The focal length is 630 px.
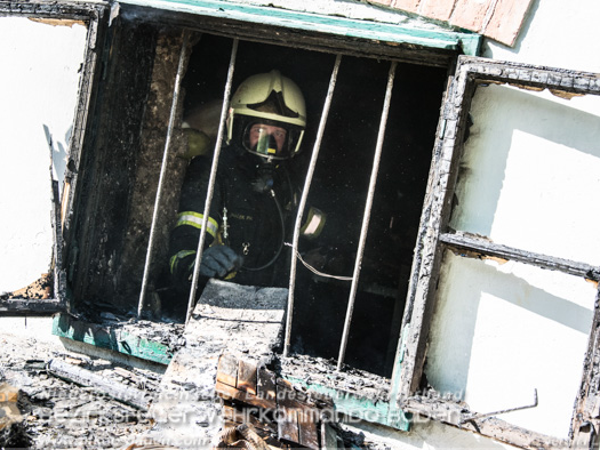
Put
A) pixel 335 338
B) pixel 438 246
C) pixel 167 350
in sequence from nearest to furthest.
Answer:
1. pixel 438 246
2. pixel 167 350
3. pixel 335 338

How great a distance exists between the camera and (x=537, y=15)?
8.14 feet

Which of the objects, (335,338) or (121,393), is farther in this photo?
(335,338)

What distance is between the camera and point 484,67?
93.3 inches

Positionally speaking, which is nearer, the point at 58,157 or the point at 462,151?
the point at 462,151

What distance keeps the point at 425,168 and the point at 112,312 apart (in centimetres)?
252

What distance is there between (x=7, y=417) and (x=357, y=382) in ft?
4.75

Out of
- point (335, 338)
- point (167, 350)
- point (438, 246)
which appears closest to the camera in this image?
point (438, 246)

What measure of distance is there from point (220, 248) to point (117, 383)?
113cm

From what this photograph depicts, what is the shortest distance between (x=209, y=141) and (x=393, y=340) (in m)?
1.88

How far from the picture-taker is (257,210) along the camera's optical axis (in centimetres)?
424

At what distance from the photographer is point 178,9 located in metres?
2.78

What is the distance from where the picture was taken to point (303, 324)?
460 centimetres

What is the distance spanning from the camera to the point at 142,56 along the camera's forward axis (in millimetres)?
3298

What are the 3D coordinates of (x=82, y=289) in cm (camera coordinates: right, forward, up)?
(-109, 315, -32)

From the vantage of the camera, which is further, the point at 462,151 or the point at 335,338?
the point at 335,338

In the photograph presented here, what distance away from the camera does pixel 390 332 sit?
182 inches

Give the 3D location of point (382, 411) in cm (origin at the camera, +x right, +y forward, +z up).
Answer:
(35, 271, -79)

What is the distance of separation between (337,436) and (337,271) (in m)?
2.09

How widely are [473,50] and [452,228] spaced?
2.33ft

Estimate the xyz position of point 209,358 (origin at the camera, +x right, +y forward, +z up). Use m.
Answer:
(-0.40, 2.79, -0.59)

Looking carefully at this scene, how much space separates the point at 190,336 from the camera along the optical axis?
295cm

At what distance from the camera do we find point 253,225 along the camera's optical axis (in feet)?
13.8
